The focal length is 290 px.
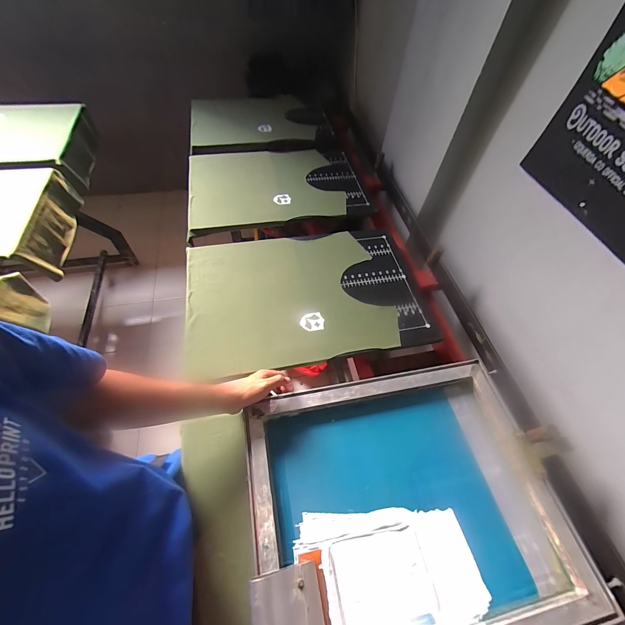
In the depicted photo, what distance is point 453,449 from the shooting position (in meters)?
0.562

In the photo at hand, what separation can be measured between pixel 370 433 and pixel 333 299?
324 millimetres

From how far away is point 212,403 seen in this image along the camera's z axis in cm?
49.9

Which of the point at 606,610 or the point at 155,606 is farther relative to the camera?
the point at 606,610

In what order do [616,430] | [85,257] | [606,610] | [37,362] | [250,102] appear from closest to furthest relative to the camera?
[37,362], [606,610], [616,430], [250,102], [85,257]

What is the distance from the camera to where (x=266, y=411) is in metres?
0.553

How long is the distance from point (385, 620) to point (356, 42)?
1846 millimetres

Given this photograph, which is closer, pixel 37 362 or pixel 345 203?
pixel 37 362

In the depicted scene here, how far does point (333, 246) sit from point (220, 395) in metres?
0.520

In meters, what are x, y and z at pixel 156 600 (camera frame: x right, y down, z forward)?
(-0.162, 0.299, 0.303)

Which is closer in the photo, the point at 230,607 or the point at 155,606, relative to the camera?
the point at 155,606

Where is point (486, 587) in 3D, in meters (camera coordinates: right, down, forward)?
(0.267, 0.421, 0.448)

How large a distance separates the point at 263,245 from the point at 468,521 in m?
0.753

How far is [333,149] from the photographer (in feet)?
3.895

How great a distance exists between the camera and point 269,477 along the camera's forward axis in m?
0.504

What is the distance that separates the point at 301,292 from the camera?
750 millimetres

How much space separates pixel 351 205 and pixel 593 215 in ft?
1.968

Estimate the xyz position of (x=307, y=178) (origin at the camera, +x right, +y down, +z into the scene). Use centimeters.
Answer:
(-1.7, -45.4, 99.3)

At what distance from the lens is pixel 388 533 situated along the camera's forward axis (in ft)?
1.575

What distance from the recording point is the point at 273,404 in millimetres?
561

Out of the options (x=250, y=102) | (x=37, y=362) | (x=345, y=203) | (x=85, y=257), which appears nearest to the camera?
(x=37, y=362)

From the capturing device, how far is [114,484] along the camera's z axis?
297 millimetres

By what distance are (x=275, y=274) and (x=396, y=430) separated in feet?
1.546
